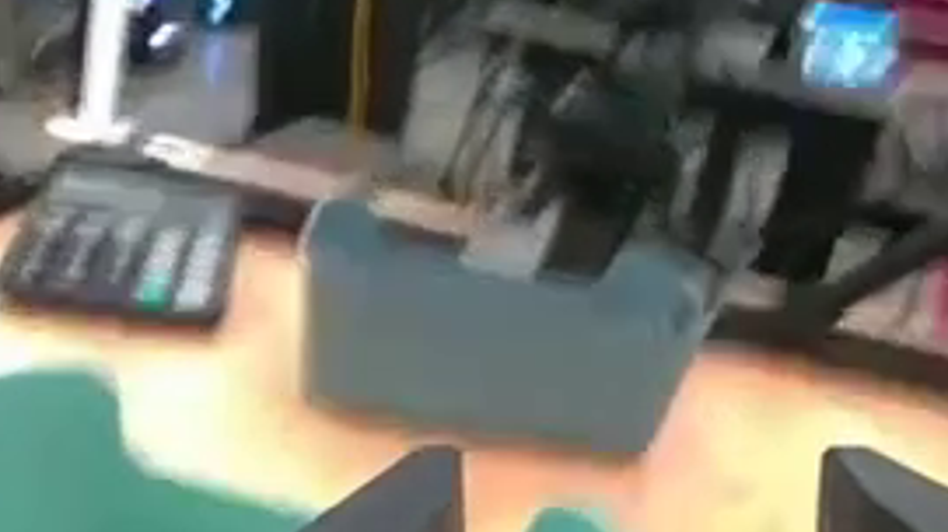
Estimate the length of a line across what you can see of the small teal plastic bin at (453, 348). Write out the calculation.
Real size: about 18.3 cm
Opposite edges: (307, 301), (691, 361)
Apparent size = sqrt((691 - 307)^2 + (361 - 301)^2) = 389 px
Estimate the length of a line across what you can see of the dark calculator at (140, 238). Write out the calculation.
Real size: about 11.9 cm
Opposite edges: (21, 224), (237, 250)
Apparent size = sqrt((237 - 21)^2 + (250 - 224)^2) = 218 px
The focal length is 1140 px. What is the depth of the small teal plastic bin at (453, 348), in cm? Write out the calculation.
Distance from the camera = focal length * real size / apparent size = 1140 * 18.3 / 389 = 53.6 cm
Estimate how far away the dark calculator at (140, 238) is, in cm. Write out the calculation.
Distance from the camera = focal length * real size / apparent size = 1140 * 11.9 / 218 = 62.2 cm
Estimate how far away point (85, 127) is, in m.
4.10
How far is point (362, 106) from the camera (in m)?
4.48
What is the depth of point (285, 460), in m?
0.50
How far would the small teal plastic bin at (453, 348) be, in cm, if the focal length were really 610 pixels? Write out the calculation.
Distance from the camera = focal length * real size / apparent size = 610 * 18.3 / 389 = 28.7 cm
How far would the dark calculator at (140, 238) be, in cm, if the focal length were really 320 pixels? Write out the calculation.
Distance from the camera = focal length * real size / apparent size = 320 * 11.9 / 218 = 17.5 cm
